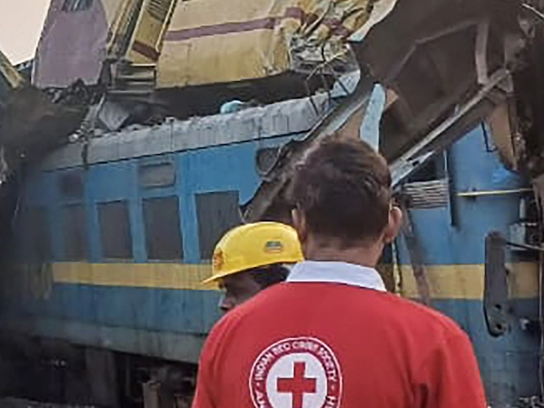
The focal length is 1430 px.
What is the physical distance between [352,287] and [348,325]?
0.08 m

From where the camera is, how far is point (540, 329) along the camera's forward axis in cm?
769

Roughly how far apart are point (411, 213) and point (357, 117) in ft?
2.26

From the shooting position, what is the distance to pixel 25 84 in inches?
529

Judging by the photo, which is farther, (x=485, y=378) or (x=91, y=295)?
(x=91, y=295)

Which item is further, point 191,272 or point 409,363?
point 191,272

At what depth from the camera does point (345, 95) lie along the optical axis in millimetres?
9290

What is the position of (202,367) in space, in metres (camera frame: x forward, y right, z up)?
(2.55, -0.12, -0.29)

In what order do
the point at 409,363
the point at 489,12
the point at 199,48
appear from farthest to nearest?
the point at 199,48
the point at 489,12
the point at 409,363

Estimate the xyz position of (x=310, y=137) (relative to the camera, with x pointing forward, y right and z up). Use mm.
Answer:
(9200, 240, 421)

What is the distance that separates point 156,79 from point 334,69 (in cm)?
405

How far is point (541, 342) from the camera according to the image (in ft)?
25.3

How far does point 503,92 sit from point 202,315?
4.33 meters

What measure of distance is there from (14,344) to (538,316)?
9.13 metres

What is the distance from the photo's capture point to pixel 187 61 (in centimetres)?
1408

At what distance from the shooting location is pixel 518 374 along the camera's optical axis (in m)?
7.90

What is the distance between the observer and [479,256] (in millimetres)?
8077

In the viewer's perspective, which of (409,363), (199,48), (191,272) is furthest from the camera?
(199,48)

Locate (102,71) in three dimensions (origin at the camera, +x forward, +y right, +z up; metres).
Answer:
(14.96, -1.77, 1.39)

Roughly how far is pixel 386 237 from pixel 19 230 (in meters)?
12.5

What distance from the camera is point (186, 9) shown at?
48.0 ft

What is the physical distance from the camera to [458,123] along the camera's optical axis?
798 cm

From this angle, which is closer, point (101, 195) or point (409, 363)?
point (409, 363)
